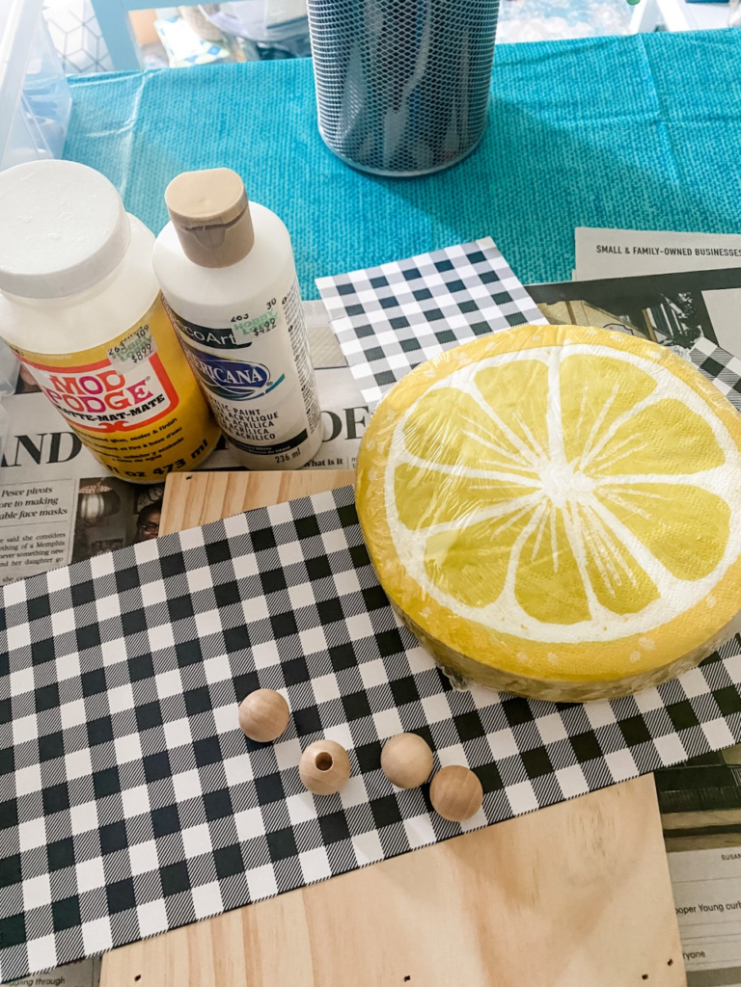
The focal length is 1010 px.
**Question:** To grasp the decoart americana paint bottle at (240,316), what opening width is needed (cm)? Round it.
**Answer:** ~6 centimetres.

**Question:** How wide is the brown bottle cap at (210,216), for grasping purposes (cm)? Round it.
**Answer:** ~3 centimetres.

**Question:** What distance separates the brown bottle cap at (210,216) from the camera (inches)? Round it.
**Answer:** ~16 inches.

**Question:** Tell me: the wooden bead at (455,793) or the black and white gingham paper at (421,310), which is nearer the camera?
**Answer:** The wooden bead.

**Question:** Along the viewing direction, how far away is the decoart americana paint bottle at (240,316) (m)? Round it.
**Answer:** ~0.44 metres.

